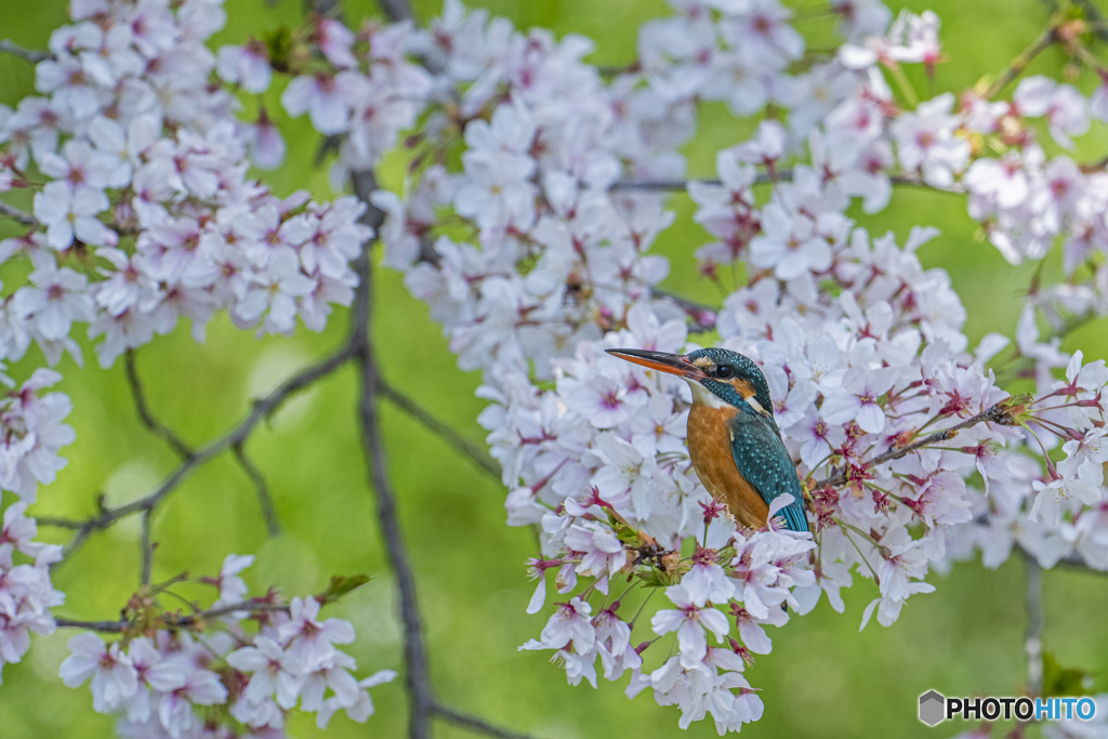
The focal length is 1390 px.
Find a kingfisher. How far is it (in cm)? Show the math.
Pixel: (734, 432)
Endpoints: (687, 355), (793, 529)
Span in pixels = sqrt((793 - 687)^2 + (529 - 355)^2) = 204 px
True span ≈ 7.7 cm
Depth = focal length * true span / span in pixels = 1390 * 7.7 / 204 = 52.5 cm
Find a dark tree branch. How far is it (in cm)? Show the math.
Pixel: (209, 450)
Endpoints: (66, 548), (353, 351)
Span in pixels = sqrt((353 - 66)^2 + (548 - 351)^2) = 348 px
True span ≈ 18.3 cm
Depth = focal length * true span / span in pixels = 1390 * 18.3 / 348 = 73.1 cm
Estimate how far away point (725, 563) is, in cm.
49.2
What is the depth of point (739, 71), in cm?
78.7
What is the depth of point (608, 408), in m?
0.560
